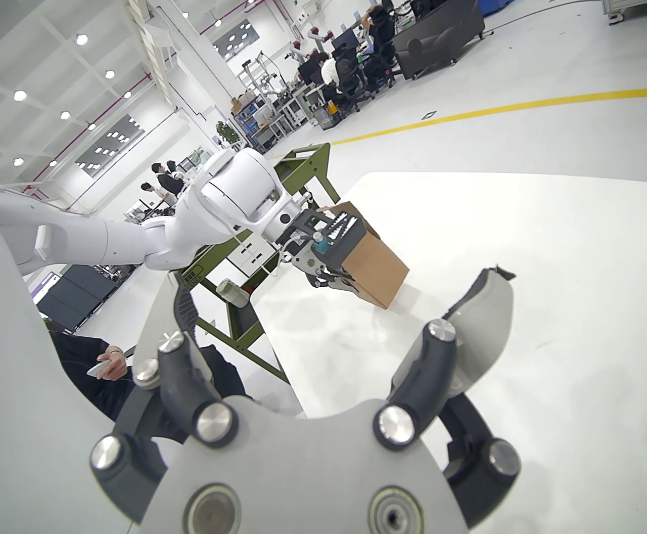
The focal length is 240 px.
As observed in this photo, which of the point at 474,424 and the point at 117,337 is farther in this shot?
the point at 117,337

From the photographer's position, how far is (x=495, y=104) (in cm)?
201.1

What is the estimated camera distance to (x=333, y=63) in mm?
3864

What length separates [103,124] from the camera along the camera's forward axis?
5423 millimetres

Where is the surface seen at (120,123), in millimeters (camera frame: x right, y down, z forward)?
(-4543, -3277, 5573)

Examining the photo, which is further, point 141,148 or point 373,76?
point 141,148

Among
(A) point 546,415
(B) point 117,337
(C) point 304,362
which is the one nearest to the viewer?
(A) point 546,415

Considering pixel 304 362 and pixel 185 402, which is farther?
pixel 304 362

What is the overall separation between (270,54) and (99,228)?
7.293 m

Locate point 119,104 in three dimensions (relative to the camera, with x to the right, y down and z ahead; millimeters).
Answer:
(-4500, -3674, 5463)

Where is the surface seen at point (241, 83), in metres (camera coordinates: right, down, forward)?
(-1.476, -3.796, 5.063)

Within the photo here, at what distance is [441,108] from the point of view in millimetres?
2598

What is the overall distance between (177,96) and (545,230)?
7441 millimetres

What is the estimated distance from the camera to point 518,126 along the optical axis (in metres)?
1.647

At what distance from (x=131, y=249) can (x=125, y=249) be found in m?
0.010

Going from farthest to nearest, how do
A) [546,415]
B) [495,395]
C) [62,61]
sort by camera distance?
[62,61] → [495,395] → [546,415]

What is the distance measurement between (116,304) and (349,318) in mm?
5030

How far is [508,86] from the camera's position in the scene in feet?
6.785

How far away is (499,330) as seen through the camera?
0.244ft

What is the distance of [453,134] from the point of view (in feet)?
6.930

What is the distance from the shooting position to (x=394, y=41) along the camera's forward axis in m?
3.628

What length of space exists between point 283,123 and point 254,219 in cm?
610.1

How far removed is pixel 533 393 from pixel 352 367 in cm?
24.9
